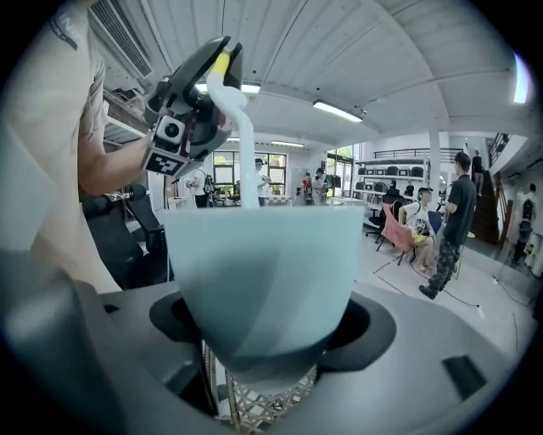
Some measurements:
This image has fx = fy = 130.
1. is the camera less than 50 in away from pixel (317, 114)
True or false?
false
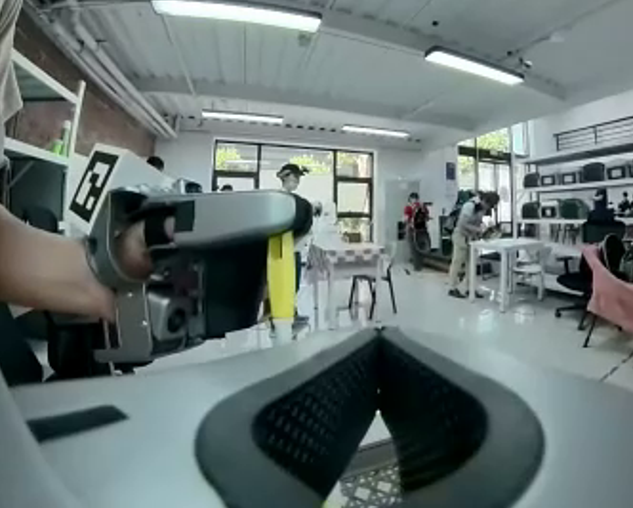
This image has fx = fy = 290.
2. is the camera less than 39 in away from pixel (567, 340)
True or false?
false
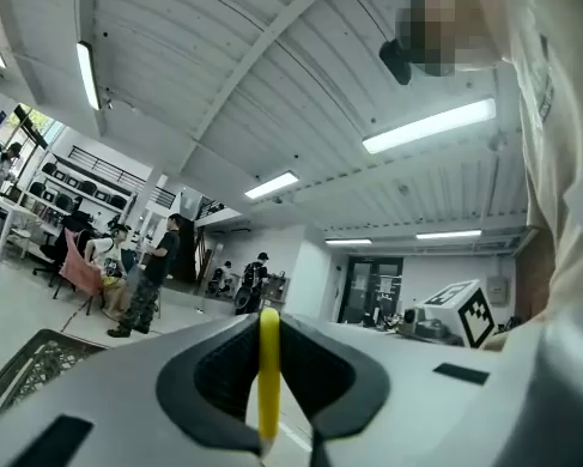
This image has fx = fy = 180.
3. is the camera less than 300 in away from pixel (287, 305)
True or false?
true
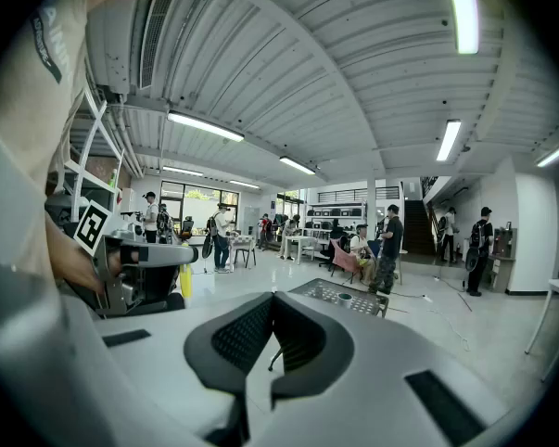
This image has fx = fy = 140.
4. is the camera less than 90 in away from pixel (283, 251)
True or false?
false
